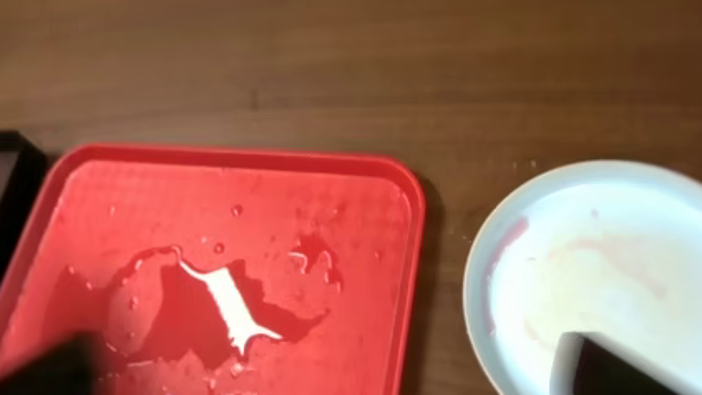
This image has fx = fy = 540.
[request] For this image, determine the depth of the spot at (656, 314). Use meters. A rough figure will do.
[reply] 0.35 m.
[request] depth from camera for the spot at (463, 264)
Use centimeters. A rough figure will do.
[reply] 41 cm.
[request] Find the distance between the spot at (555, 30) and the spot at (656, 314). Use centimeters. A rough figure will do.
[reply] 24 cm.
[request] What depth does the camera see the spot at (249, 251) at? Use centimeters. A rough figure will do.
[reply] 47 cm.
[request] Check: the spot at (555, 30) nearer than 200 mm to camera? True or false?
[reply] False.
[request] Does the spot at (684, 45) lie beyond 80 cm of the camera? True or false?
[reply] False.
